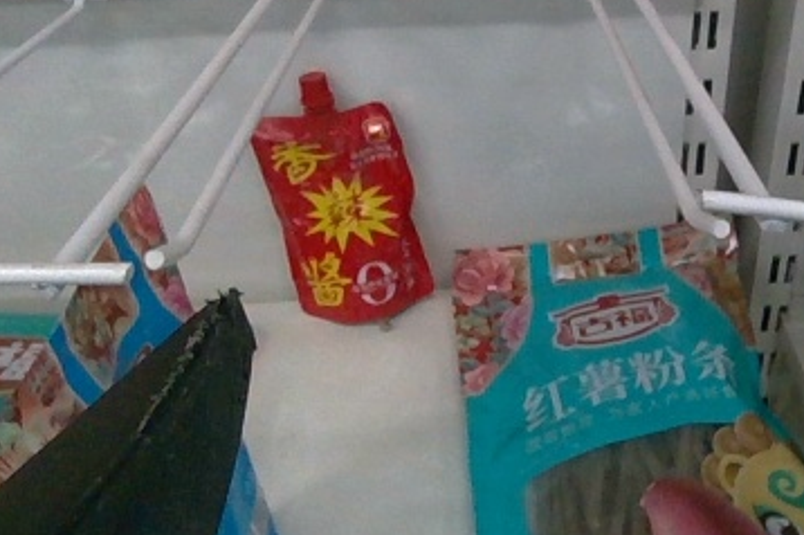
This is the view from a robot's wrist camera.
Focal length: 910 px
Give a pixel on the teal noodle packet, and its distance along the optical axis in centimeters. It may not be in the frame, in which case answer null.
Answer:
[663, 468], 45.6 centimeters
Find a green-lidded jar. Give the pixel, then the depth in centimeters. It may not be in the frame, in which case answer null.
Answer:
null
